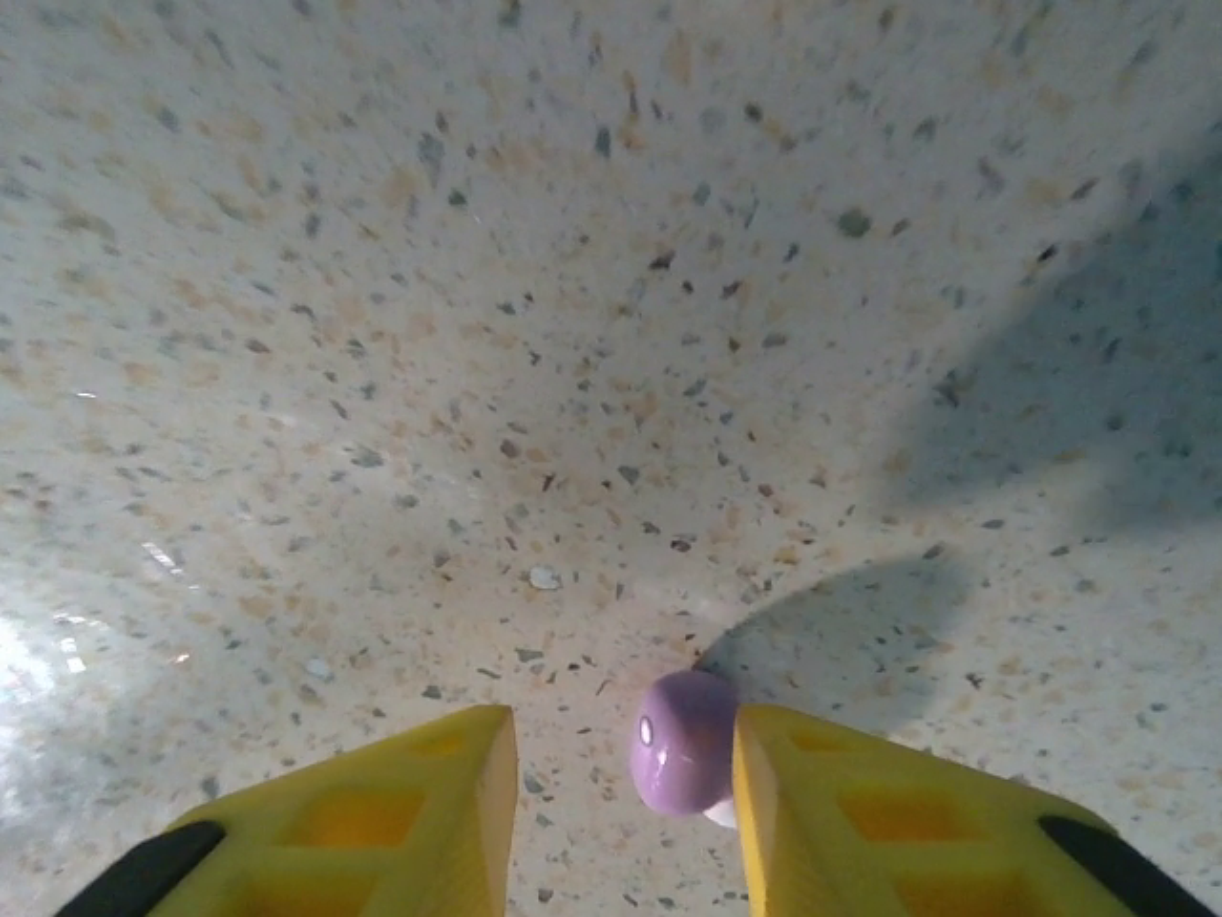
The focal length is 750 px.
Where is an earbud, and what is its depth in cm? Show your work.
Position in the image: (680, 742)
Edge pixels: (682, 814), (684, 670)
Apparent span = √((684 - 682)² + (814 - 670)²) = 144 px
Actual span ≈ 2.0 cm
Distance from the camera = focal length × actual span / apparent span = 750 × 2.0 / 144 = 10.4 cm
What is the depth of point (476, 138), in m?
0.088
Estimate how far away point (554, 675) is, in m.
0.114
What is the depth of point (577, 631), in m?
0.111
